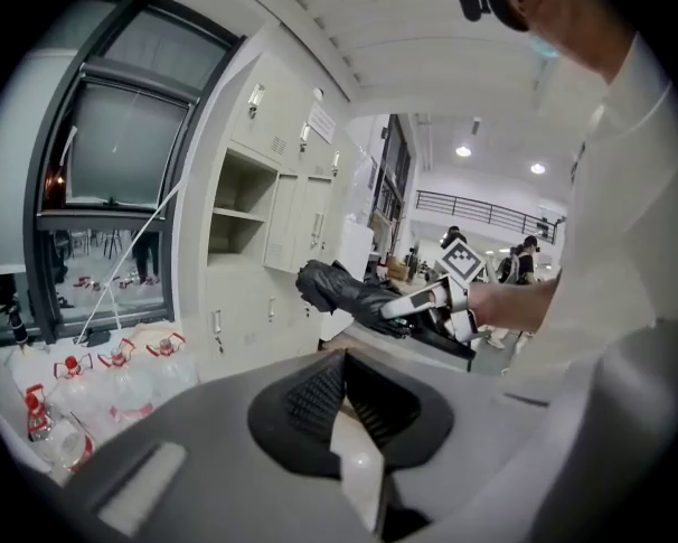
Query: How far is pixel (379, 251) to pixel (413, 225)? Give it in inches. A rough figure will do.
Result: approx. 164 in
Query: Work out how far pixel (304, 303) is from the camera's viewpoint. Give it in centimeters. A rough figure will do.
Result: approx. 107 cm
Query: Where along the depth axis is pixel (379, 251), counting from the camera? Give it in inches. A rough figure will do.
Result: approx. 125 in
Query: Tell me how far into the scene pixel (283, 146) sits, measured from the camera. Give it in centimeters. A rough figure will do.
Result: approx. 61 cm
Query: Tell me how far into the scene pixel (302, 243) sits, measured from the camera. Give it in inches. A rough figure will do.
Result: approx. 27 in
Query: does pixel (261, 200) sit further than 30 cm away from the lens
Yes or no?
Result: yes
